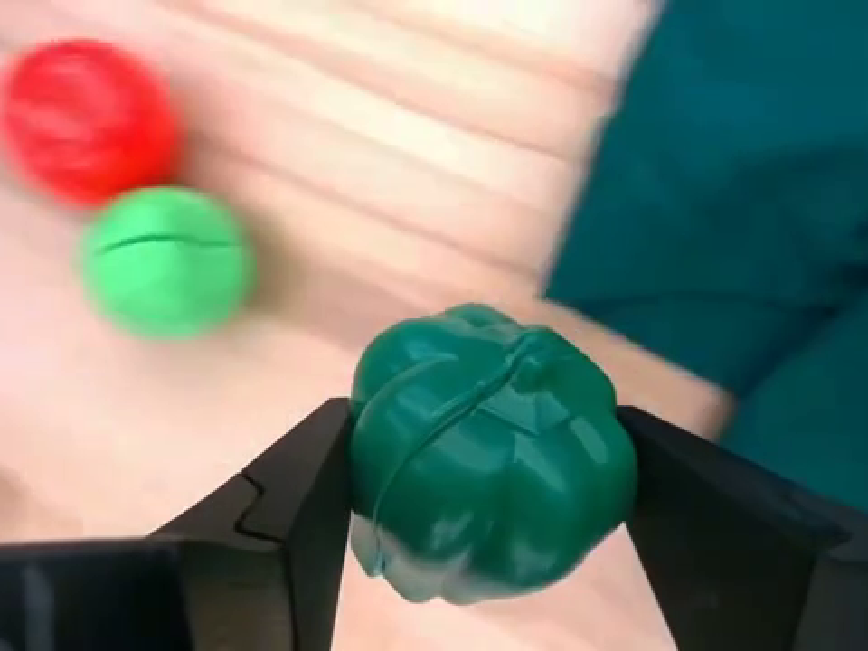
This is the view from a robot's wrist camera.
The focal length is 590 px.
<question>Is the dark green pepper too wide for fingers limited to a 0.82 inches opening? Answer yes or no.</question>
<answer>Yes.</answer>
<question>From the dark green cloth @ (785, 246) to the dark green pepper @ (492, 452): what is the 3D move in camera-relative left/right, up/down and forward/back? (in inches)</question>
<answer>3.6 inches to the left, 1.6 inches down, 3.2 inches back.</answer>
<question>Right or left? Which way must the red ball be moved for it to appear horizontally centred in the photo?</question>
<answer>Right.</answer>
